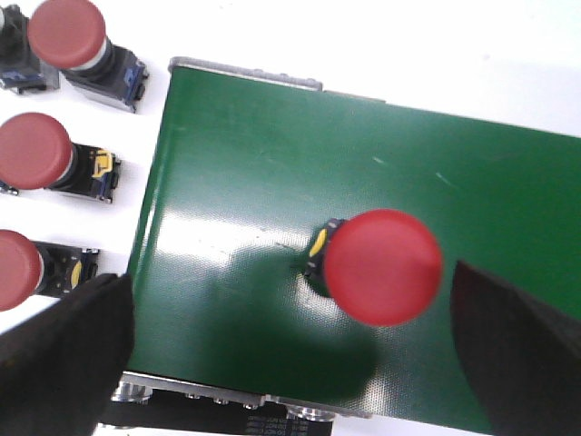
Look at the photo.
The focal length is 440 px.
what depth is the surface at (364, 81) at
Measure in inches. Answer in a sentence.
From where the picture was taken, the surface at (364, 81) is about 11.8 in away.
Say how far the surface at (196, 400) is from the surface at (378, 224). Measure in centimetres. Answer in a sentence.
As the crow flies, the surface at (196, 400) to the surface at (378, 224) is 14.0 cm.
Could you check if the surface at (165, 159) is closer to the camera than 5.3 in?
No
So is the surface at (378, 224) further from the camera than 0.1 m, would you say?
Yes
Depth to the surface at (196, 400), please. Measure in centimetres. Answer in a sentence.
Measured from the camera, the surface at (196, 400) is 22.5 cm away.
